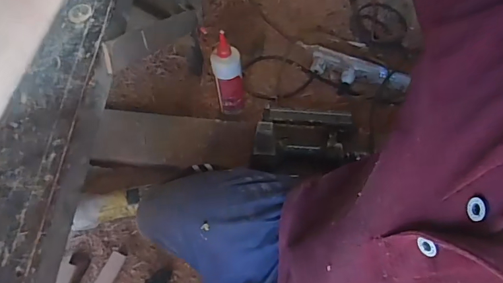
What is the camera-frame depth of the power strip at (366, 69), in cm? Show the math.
Opposite edges: (313, 57), (407, 87)
Actual size across the view ~ 26.0 cm
Size in pixels = sqrt((407 - 313)**2 + (87 - 57)**2) = 99 px
Focal length ~ 390 px
Depth = focal length * actual size / size in pixels = 390 * 26.0 / 99 = 102.4 cm
